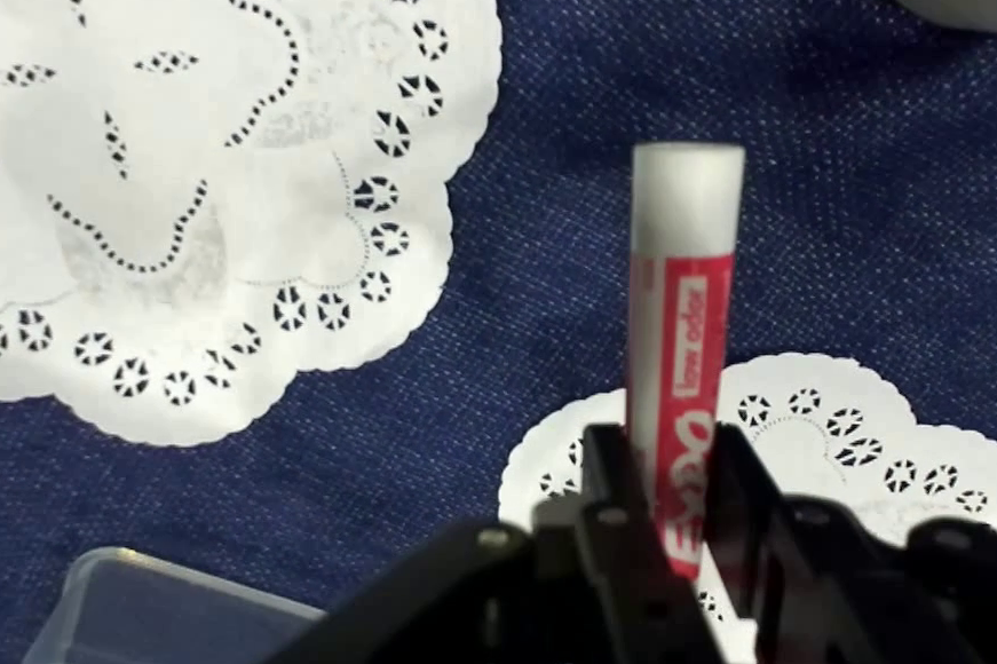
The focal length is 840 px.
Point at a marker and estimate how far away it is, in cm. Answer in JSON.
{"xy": [687, 172], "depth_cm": 13.5}
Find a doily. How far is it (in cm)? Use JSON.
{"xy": [112, 166], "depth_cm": 26.4}
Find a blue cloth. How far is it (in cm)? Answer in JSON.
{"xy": [987, 238], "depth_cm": 28.7}
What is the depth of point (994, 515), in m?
0.33
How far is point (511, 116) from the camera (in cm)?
26.0
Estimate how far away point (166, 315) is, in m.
0.28
